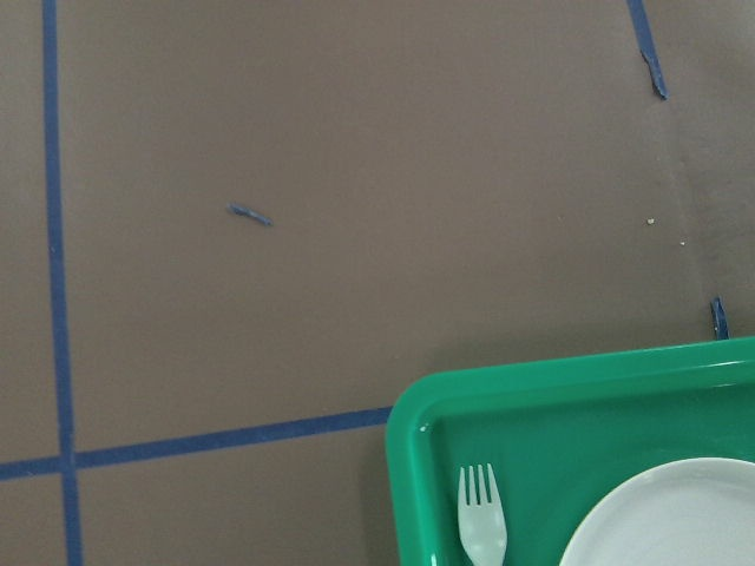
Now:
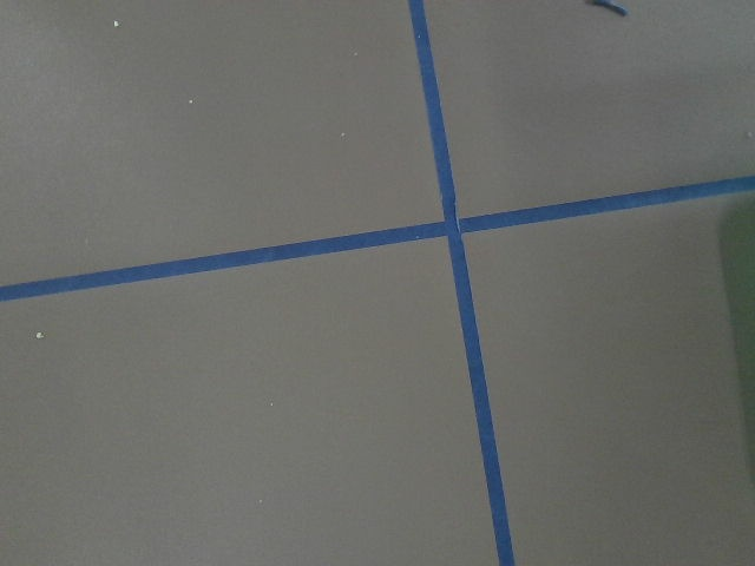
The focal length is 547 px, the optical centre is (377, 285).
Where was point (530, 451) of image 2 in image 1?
out of view
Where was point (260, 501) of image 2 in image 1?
out of view
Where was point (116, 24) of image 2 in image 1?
out of view
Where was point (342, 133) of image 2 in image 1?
out of view
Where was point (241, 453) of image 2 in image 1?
out of view
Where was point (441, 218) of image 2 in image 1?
[56, 452]
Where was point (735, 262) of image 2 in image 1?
[376, 507]
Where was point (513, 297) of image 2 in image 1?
[126, 546]
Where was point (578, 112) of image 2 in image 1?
[211, 334]
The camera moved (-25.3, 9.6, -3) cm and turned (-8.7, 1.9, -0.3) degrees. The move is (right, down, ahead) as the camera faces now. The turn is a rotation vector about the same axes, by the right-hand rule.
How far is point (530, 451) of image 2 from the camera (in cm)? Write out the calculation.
In image 1: out of view, so can't triangulate
Depth: about 36.6 cm
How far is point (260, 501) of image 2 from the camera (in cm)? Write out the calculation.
In image 1: out of view, so can't triangulate
Depth: about 36.7 cm
